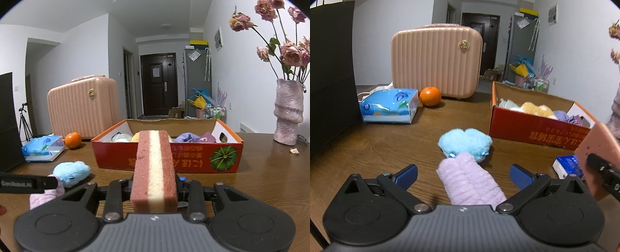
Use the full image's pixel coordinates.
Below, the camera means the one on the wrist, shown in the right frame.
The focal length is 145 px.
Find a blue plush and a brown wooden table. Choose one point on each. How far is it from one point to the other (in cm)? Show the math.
Blue plush: pixel (465, 143), depth ≈ 22.3 cm
Brown wooden table: pixel (377, 143), depth ≈ 25.4 cm
Gap in the image plane ≈ 17.7 cm
Depth gap = 25.4 − 22.3 = 3.1 cm
Total distance = √(gap in the image plane² + depth gap²) = √(17.7² + 3.1²) = 18.0 cm
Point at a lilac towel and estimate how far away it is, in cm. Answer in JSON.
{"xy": [470, 182], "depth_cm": 14.7}
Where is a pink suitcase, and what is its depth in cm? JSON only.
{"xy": [437, 60], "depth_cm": 39.9}
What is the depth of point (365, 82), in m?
2.837
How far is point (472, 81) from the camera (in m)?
0.426
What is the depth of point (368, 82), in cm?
282.7
